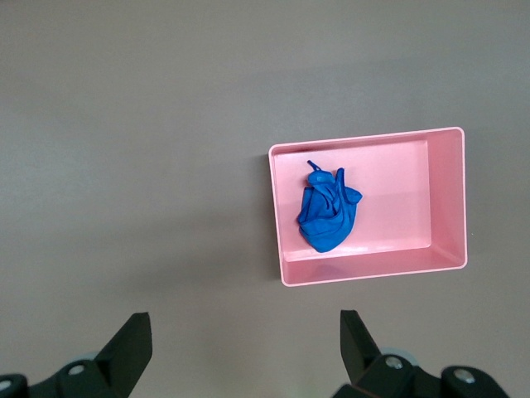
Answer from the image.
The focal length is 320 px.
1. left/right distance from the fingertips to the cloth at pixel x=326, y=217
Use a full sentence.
With respect to the gripper tips, the lateral displacement of the cloth is 12.5 centimeters right.
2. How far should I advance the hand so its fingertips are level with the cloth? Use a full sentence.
Counting only the direction the gripper points, the cloth is ahead of the jaw tips by 42.7 centimeters.
